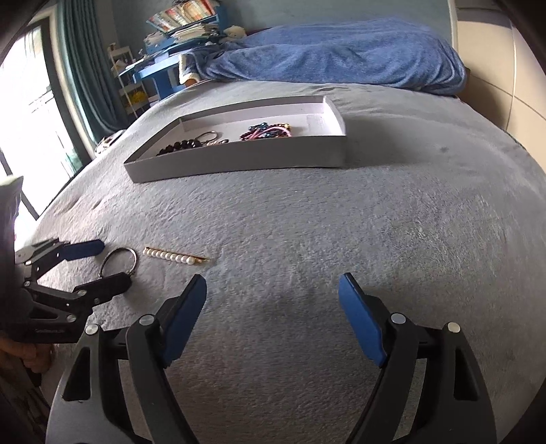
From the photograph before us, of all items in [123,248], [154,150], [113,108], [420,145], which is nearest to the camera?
[123,248]

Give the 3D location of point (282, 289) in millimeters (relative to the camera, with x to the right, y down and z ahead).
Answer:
(7, 41, 128)

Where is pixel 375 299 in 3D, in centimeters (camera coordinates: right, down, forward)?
(4.9, 3.5, 8.4)

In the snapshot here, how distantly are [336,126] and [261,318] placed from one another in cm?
23.6

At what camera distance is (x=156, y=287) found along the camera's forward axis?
0.138m

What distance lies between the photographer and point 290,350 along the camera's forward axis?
99 mm

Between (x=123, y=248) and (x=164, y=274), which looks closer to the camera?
(x=164, y=274)

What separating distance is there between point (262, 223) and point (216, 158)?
10.2 centimetres

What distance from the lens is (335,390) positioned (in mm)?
78

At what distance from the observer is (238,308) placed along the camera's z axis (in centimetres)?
12.2

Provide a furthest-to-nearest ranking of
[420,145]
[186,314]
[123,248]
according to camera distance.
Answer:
1. [420,145]
2. [123,248]
3. [186,314]

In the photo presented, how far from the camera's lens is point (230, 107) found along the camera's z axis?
0.347 m

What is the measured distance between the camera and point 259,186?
20.6cm

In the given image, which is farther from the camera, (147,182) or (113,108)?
(113,108)

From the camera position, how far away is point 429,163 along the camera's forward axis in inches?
8.01

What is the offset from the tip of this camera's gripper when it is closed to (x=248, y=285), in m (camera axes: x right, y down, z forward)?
(-0.015, 0.003, 0.003)

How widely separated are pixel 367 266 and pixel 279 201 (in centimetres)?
9.5

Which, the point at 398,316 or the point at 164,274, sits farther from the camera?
the point at 164,274

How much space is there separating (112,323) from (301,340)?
0.143 meters

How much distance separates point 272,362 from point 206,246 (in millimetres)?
101

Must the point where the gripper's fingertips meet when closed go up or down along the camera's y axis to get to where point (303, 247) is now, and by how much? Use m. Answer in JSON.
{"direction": "up", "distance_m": 0.020}

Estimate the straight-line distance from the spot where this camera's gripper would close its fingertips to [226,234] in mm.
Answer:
60

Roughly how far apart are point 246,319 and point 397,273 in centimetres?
10.2

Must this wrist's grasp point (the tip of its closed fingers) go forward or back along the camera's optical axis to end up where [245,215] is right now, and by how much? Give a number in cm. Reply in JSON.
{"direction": "forward", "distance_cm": 5.1}

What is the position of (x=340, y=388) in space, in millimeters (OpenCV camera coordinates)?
(35, 83, 78)

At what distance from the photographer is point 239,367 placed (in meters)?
0.095

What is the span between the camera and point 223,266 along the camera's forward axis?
14.6cm
